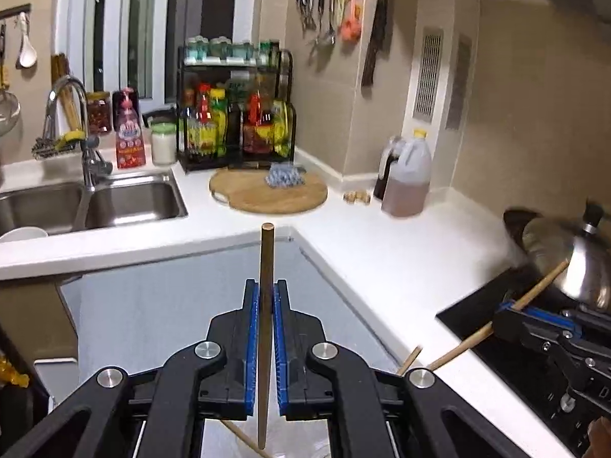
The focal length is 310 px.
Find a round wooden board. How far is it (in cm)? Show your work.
Position in the image: (247, 192)
Edges: (210, 190), (327, 193)
Apparent size = √((327 − 210)² + (193 − 190)²) = 117 px
Physical size ≈ 33.8 cm
Depth = focal length × physical size / apparent size = 310 × 33.8 / 117 = 89.6 cm
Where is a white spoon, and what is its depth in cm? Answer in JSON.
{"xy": [26, 53], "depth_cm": 73.6}
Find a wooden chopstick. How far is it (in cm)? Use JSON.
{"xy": [486, 330], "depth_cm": 14.1}
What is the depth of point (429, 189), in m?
0.892
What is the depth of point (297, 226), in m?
0.757
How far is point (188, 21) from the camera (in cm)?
102.8
